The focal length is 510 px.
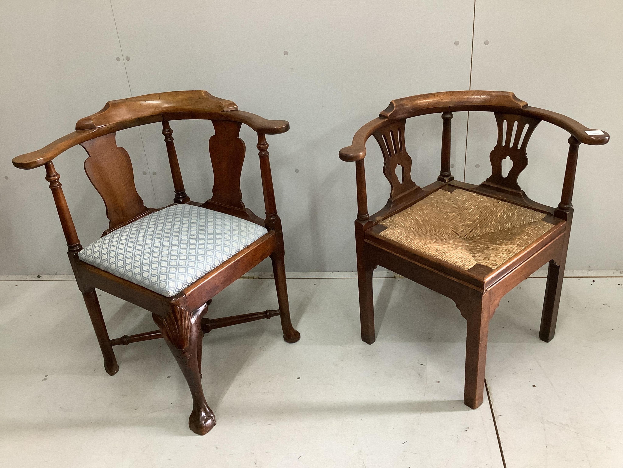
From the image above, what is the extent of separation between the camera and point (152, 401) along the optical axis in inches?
66.1

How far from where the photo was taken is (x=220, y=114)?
1.68 m

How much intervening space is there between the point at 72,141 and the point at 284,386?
1.02 metres

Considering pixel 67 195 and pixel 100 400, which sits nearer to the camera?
pixel 100 400

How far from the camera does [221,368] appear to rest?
1.79 m

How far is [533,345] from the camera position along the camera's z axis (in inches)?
69.6

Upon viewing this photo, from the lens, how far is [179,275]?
1.38 meters

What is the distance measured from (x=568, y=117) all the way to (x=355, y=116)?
2.44ft

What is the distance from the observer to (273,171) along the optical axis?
209cm

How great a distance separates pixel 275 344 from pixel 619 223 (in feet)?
4.75

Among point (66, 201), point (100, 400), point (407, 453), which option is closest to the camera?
point (407, 453)

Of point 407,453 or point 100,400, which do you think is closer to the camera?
point 407,453

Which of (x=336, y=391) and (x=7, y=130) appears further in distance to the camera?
(x=7, y=130)

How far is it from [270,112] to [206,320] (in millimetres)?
837

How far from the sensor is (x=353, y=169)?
2.06 m

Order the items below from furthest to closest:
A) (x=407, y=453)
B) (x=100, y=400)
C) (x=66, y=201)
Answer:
(x=66, y=201), (x=100, y=400), (x=407, y=453)

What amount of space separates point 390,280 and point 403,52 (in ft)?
3.08

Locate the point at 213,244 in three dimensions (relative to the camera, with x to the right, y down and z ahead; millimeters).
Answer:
(-293, 30, 1512)

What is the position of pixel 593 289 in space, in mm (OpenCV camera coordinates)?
(1127, 222, 2020)

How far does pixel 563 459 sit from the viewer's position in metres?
1.38

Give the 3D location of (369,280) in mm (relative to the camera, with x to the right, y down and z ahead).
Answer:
(196, 159, 1718)

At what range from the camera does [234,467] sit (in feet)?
4.72

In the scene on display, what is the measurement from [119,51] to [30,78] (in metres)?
0.41
